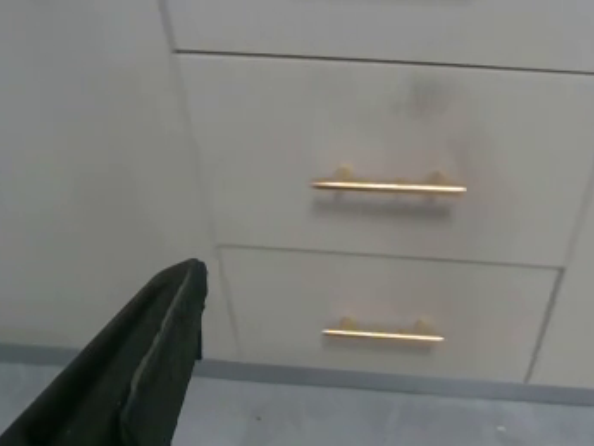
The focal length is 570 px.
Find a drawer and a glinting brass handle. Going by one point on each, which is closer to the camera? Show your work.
Drawer: pixel (477, 303), depth ~ 71.9 cm
Glinting brass handle: pixel (343, 181), depth ~ 59.3 cm
Comparison: 59.3 < 71.9
Closer: glinting brass handle
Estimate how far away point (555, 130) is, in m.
0.542
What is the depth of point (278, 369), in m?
0.866
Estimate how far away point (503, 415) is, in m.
0.826
